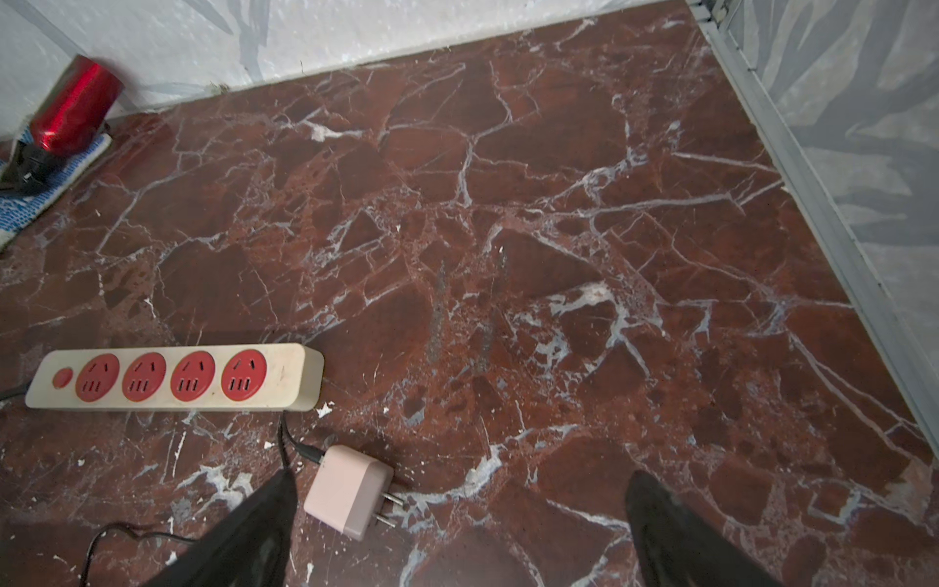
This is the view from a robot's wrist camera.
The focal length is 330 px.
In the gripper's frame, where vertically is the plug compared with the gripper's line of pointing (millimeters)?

down by 119

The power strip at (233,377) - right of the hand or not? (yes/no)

No

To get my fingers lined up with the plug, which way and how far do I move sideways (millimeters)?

left by 75

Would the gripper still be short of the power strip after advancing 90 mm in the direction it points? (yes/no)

Yes

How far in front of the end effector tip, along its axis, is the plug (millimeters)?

78

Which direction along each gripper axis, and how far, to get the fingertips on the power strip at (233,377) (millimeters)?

left by 177; down by 79; forward by 139

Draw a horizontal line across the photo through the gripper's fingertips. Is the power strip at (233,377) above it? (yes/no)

Yes

